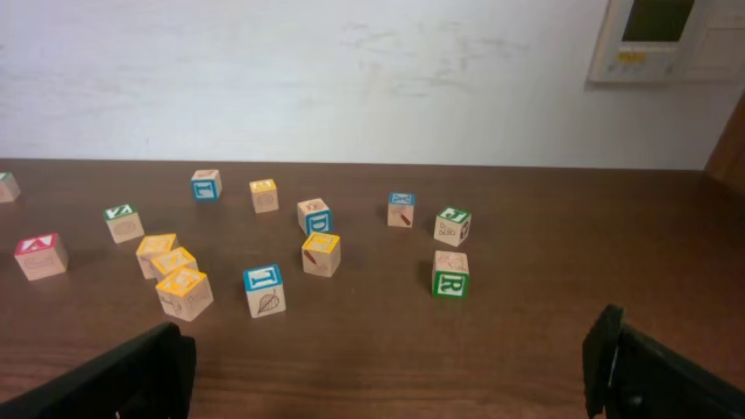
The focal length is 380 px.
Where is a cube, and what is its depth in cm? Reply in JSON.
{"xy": [262, 278], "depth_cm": 32.5}
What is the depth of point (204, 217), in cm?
47.3
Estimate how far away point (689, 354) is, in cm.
30.3
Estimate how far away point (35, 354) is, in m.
0.290
